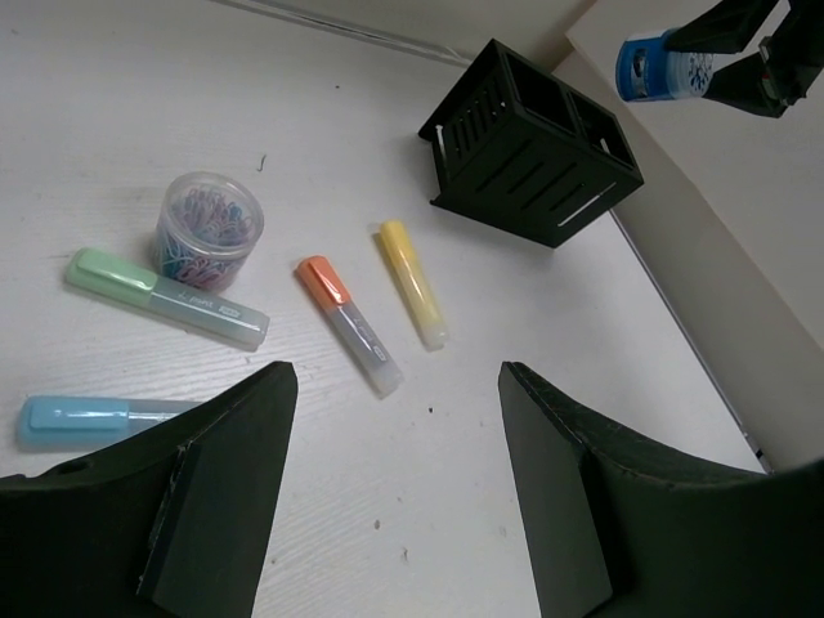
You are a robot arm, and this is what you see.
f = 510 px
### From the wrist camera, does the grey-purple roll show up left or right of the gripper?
left

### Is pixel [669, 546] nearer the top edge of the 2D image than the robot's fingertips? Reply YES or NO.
NO

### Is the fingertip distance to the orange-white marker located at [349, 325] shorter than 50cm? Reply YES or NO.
YES

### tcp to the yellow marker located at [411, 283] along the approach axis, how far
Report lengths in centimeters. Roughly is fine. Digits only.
21

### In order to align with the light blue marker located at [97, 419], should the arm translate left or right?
left

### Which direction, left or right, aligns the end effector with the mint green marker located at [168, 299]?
left

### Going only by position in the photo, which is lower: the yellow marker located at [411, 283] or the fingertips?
the fingertips

